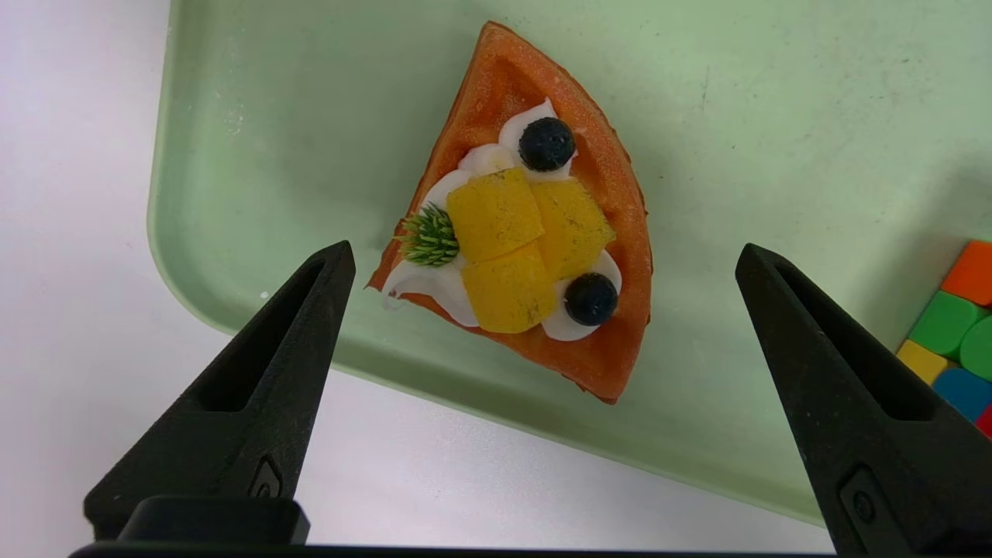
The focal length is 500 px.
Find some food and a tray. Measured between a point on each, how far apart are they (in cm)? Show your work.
Food: pixel (528, 136), depth ≈ 11.8 cm
Tray: pixel (797, 111), depth ≈ 15.3 cm
Gap across the image ≈ 8.6 cm
Depth gap = 15.3 − 11.8 = 3.5 cm
Distance = √(gap across the image² + depth gap²) = √(8.6² + 3.5²) = 9.3 cm
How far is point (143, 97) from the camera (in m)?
0.168
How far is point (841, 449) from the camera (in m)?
0.078
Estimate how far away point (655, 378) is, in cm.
18.2
